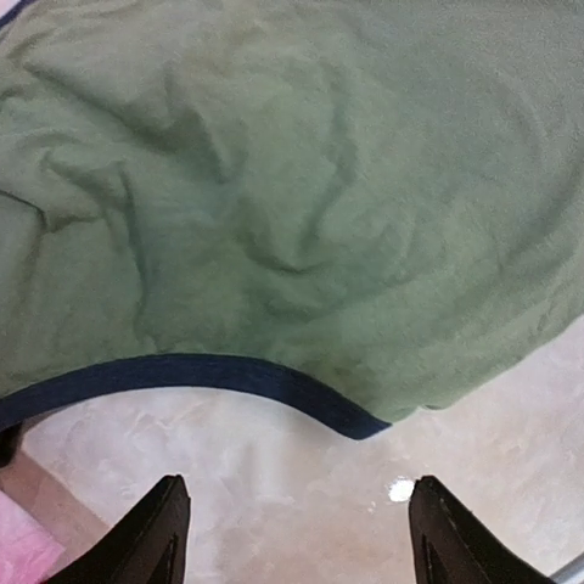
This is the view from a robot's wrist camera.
Operator: Is the blue edging near (260, 377) left or right of the gripper, and by how much? Use inches. Return JSON. Positive means right.
Robot: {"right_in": -0.7}
Operator: Would the hand remain short of the blue edging near (260, 377) following a 2.4 inches forward move along its axis? Return JSON.
Robot: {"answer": true}
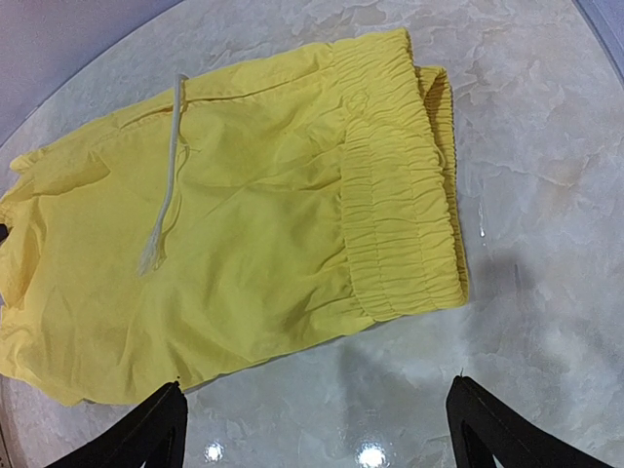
Operator: Would the hand remain short of the yellow shorts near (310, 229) following a 1.5 inches forward move along its axis? Return JSON.
Robot: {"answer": true}
